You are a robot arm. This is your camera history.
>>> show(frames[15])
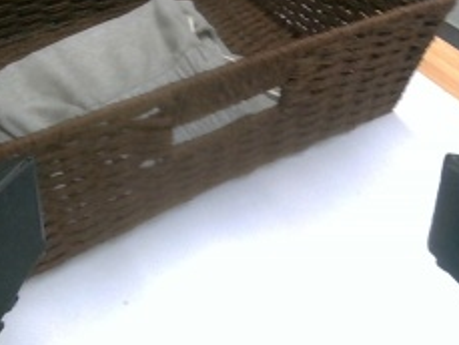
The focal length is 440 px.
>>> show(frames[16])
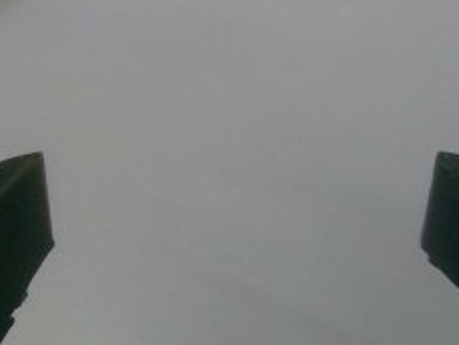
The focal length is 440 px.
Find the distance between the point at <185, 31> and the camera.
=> 33.9cm
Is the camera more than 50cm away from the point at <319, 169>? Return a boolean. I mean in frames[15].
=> false
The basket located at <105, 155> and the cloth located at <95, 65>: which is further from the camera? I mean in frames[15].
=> the cloth
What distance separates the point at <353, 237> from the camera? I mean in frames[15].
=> 32.3cm
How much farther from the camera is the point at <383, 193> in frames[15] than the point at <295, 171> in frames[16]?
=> 12.6cm
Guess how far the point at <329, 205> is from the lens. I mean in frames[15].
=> 33.8cm
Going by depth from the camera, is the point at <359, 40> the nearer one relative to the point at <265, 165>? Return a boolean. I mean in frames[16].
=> false
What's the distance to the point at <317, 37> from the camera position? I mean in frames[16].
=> 31.4cm
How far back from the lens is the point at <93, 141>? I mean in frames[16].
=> 25.2cm
